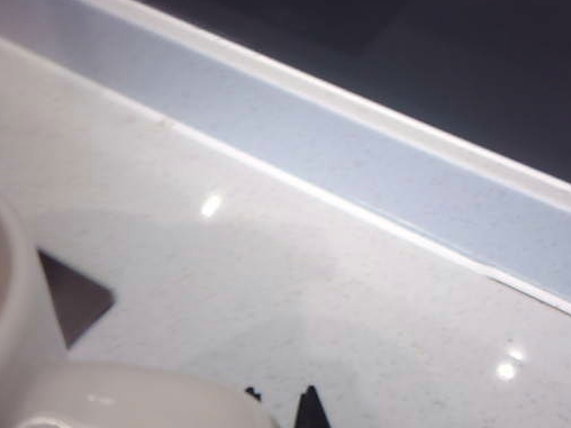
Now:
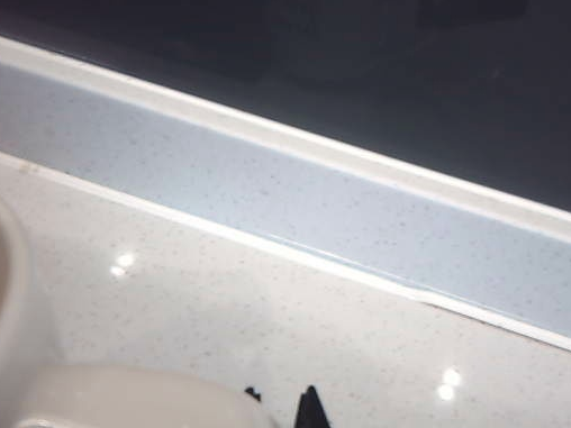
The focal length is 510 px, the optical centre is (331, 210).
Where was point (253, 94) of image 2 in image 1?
[358, 77]
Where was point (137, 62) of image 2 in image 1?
[263, 41]
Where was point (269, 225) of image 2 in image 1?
[358, 192]
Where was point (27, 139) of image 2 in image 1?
[167, 98]
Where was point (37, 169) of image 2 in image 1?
[173, 123]
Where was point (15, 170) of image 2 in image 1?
[155, 122]
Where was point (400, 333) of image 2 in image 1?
[463, 300]
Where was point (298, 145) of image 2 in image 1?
[392, 125]
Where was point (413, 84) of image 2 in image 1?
[503, 81]
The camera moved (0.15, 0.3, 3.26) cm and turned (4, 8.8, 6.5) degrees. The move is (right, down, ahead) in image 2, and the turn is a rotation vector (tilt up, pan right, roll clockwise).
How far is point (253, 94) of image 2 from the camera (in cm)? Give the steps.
Same point in image 1: (358, 77)
Lens distortion: small
With the camera's turn undone = (358, 77) rotated by (-4, -8.8, -6.5) degrees = (267, 116)
Disparity in y = 116 - 94 = 22 px
Pixels from centre = 116 - 210 = -94 px
Depth = (focal length × move down - pixels from centre × move ahead) / disparity = (510 × 0.3 - (-94) × 3.26) / 22 = (153 - (-306.44)) / 22 = 459.44 / 22 = 20.9 cm
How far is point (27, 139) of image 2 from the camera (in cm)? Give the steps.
Same point in image 1: (167, 98)
Lens distortion: small
With the camera's turn undone = (167, 98) rotated by (-4, -8.8, -6.5) degrees = (67, 153)
Disparity in x = 67 - 27 = 40 px
Pixels from centre = 67 - 331 = -264 px
Depth = (focal length × move right - pixels from centre × move ahead) / disparity = (510 × 0.15 - (-264) × 3.26) / 40 = (76.5 - (-860.64)) / 40 = 937.14 / 40 = 23.4 cm
